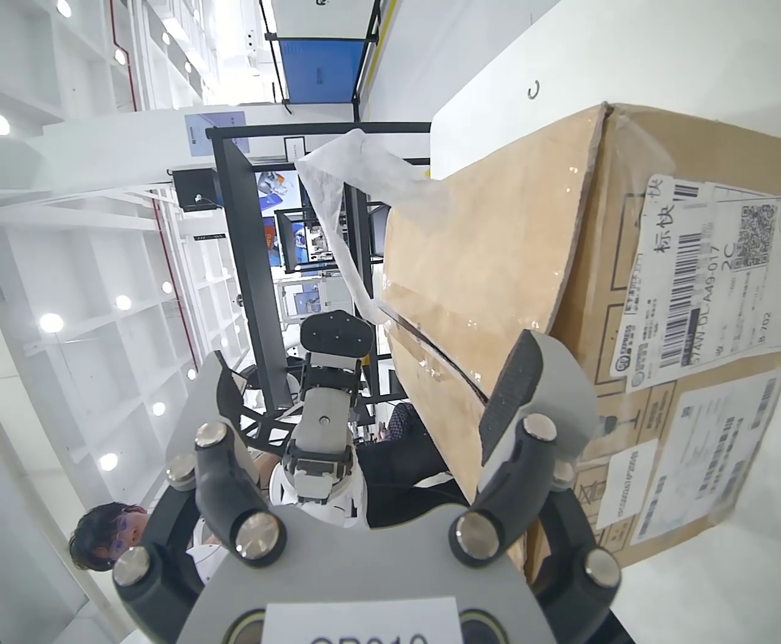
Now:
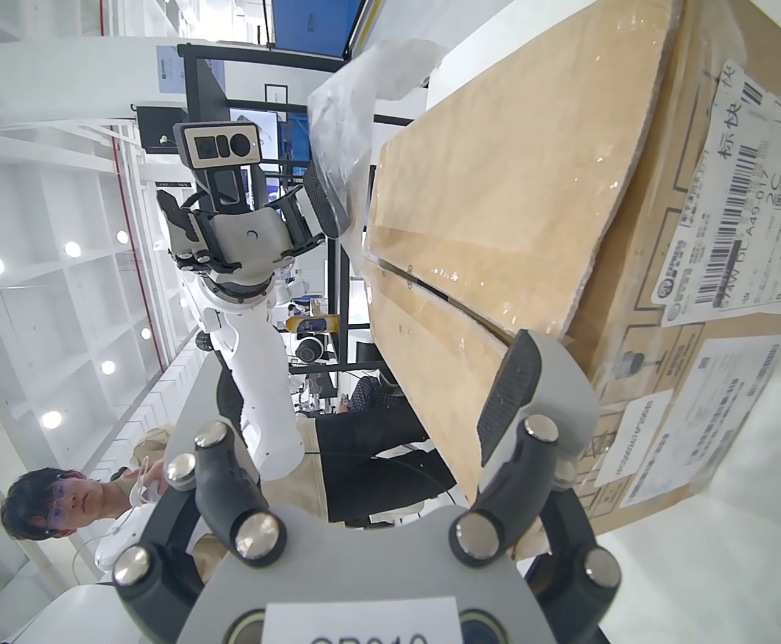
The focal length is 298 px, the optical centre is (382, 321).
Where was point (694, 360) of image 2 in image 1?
[674, 412]
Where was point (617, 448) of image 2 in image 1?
[611, 494]
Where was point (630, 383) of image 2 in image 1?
[609, 440]
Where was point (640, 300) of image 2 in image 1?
[599, 377]
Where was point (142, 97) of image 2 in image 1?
[176, 162]
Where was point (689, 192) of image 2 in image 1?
[629, 288]
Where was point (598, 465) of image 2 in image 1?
[596, 510]
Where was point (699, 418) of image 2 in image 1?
[696, 458]
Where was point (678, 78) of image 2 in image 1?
[600, 209]
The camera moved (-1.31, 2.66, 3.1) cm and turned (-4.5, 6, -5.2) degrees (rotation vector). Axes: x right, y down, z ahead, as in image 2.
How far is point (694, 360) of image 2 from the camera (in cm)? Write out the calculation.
In image 1: (674, 412)
Lens distortion: too large to triangulate
Depth ≈ 11.6 cm
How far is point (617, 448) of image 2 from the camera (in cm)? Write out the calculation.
In image 1: (611, 494)
Lens distortion: too large to triangulate
Depth ≈ 12.5 cm
